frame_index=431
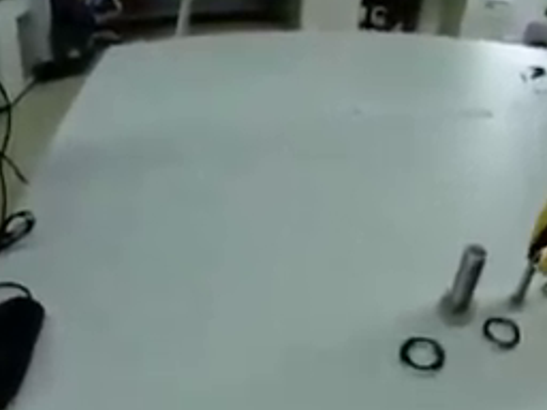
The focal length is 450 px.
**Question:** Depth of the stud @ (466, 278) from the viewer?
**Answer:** 325 mm

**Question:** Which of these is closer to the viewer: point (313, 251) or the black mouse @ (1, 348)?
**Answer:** The black mouse @ (1, 348)

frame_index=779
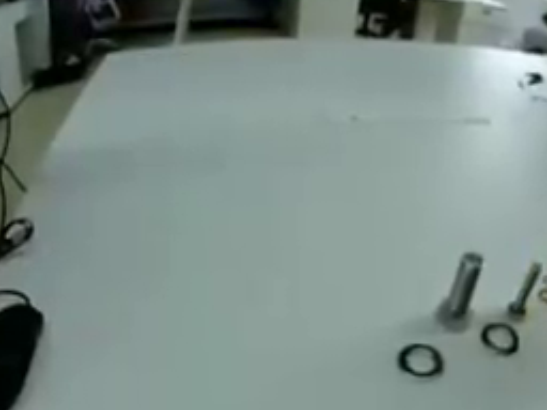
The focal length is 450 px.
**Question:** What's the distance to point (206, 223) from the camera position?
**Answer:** 483 mm

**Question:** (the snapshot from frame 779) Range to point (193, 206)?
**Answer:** 510 mm

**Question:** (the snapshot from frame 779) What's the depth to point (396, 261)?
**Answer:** 422 mm

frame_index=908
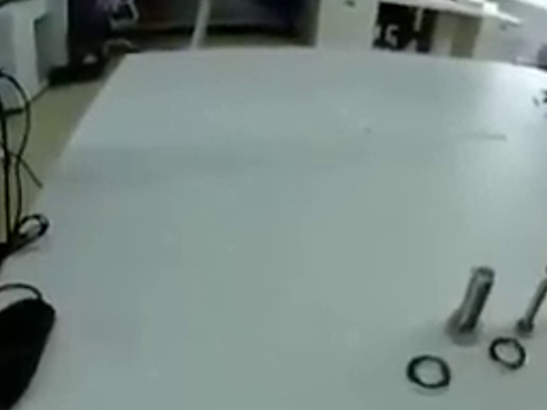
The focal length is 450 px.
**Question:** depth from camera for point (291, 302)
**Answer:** 393 mm

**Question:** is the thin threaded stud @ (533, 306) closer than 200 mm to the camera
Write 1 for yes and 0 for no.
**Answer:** 0

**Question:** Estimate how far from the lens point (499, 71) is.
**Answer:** 1201 mm

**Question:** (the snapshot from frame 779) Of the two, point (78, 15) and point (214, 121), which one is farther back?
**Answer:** Point (78, 15)

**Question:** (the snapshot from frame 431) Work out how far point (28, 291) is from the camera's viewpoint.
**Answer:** 393 mm

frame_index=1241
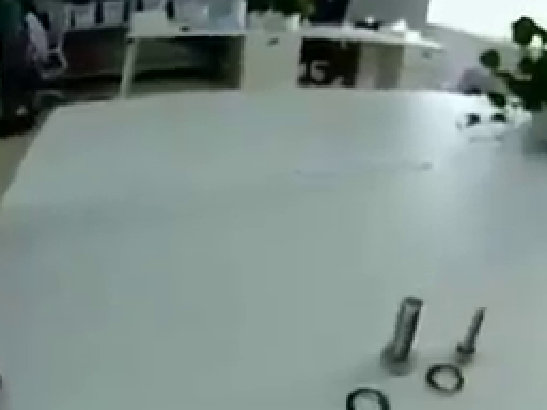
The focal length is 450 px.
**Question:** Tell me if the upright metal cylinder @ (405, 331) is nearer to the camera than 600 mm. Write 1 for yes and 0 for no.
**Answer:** 1

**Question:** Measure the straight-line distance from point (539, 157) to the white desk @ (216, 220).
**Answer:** 780 mm

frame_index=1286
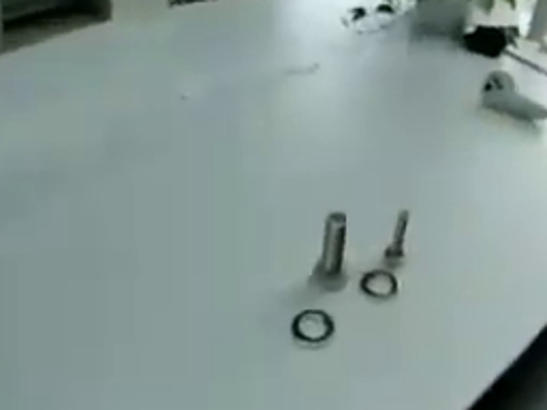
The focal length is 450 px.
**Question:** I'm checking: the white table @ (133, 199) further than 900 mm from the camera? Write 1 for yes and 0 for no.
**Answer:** 0

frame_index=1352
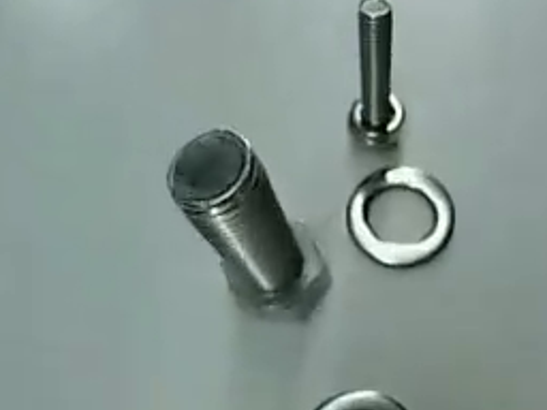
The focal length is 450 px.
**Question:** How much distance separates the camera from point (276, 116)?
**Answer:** 180 mm

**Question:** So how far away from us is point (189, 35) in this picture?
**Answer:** 218 mm

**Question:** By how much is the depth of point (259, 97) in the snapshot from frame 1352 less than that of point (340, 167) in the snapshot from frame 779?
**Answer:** 391 mm

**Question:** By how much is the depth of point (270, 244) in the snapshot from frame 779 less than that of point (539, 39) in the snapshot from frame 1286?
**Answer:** 658 mm

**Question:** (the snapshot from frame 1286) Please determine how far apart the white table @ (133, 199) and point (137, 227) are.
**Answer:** 50 mm

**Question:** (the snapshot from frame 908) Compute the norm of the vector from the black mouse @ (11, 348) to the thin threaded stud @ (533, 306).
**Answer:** 446 mm

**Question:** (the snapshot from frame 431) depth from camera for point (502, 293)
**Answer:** 370 mm

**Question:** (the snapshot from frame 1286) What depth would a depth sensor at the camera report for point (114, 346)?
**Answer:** 345 mm

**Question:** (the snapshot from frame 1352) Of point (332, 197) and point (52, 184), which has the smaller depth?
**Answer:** Point (332, 197)

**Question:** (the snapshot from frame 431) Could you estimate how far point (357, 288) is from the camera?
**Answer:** 385 mm

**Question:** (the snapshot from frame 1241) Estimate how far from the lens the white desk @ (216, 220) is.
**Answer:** 587 mm

